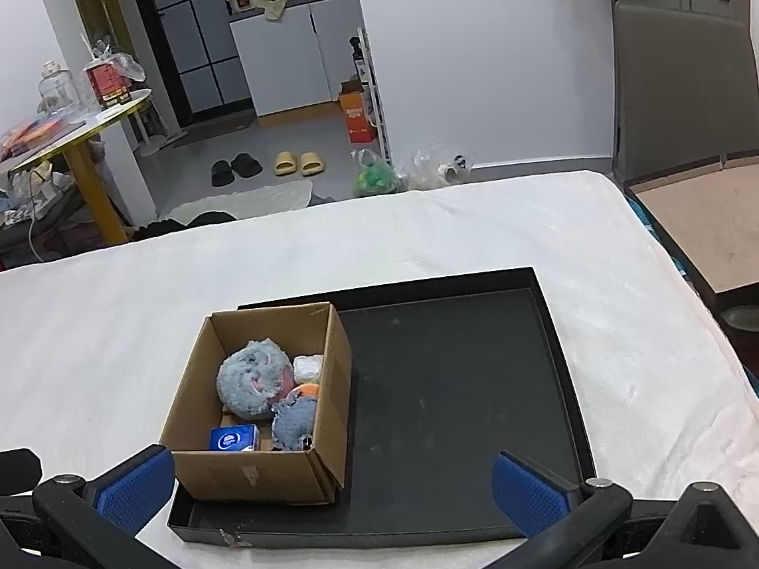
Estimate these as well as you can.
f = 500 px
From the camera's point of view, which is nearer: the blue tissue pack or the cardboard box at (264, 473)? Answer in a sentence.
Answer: That would be the cardboard box.
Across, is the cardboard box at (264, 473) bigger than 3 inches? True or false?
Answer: True.
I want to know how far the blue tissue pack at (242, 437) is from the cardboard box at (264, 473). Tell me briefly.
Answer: Around 3.4 inches.
